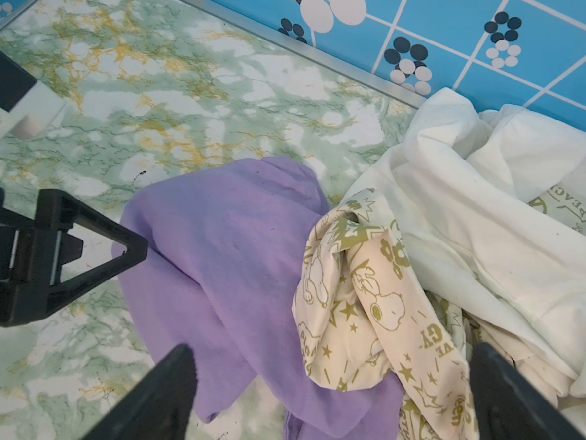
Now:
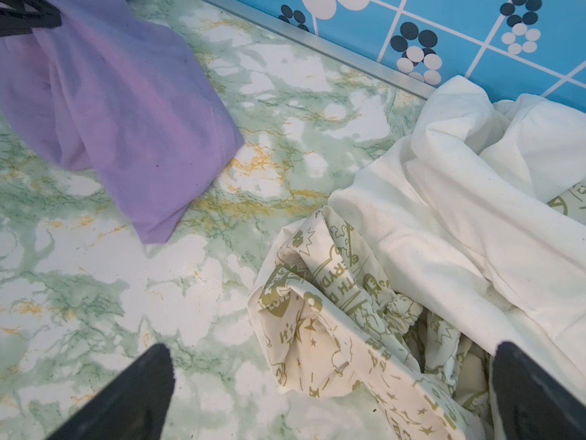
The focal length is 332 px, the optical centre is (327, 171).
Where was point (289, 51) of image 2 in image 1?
[289, 61]
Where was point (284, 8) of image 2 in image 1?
[284, 21]
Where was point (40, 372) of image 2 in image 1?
[48, 365]
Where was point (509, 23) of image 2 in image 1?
[493, 39]
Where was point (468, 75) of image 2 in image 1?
[455, 87]
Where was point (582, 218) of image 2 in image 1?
[559, 216]
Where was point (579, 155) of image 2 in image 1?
[556, 160]
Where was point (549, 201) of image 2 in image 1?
[530, 201]
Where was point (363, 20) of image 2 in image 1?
[359, 34]
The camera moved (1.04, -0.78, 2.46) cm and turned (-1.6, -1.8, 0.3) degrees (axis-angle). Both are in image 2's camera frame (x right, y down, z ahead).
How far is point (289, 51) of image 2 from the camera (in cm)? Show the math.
Same point in image 1: (289, 61)
Lens distortion: small, but non-square pixels can throw off triangulation
Depth ≈ 46.8 cm
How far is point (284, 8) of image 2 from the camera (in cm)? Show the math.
Same point in image 1: (284, 21)
Lens distortion: small, but non-square pixels can throw off triangulation
Depth ≈ 49.6 cm
